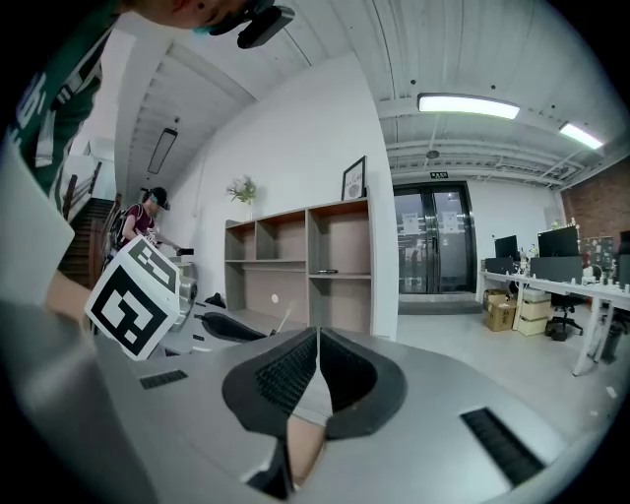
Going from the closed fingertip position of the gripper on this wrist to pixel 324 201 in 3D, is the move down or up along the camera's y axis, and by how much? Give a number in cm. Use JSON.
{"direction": "up", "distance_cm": 31.2}

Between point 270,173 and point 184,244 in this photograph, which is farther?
point 184,244

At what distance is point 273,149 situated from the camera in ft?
3.029

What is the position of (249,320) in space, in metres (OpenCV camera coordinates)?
(-0.398, 0.394, 0.763)

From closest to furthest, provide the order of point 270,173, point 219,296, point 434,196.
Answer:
point 270,173 → point 219,296 → point 434,196

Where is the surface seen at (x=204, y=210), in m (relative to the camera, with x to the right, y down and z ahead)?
(-1.237, -0.450, 1.339)

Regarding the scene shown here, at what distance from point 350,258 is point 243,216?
2.728 ft

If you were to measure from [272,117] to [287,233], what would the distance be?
1065 mm

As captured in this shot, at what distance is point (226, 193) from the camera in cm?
83.2

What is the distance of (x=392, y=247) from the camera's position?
1.932ft

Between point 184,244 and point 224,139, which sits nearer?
point 224,139

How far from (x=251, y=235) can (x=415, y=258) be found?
3136 mm

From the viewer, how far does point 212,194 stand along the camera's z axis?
1.277 metres

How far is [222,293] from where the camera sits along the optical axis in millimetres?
1097

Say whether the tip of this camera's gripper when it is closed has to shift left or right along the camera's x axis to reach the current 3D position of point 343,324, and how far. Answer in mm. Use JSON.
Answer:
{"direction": "right", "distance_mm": 122}

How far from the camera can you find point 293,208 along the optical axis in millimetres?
815

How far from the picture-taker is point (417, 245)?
2.810 m

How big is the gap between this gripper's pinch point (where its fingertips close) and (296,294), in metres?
0.707

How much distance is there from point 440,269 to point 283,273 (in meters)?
3.286

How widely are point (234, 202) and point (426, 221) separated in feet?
11.248

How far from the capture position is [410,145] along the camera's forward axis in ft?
5.785

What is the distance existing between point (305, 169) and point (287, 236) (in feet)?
1.323

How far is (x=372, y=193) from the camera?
631mm

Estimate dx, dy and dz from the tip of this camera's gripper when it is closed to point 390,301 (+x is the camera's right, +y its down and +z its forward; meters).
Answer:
(0.310, 0.159, 0.472)

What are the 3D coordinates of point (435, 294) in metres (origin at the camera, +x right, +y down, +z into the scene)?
(2.405, 0.888, 2.538)

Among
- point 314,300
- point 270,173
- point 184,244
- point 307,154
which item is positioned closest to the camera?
point 314,300

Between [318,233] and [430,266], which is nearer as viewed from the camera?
[318,233]
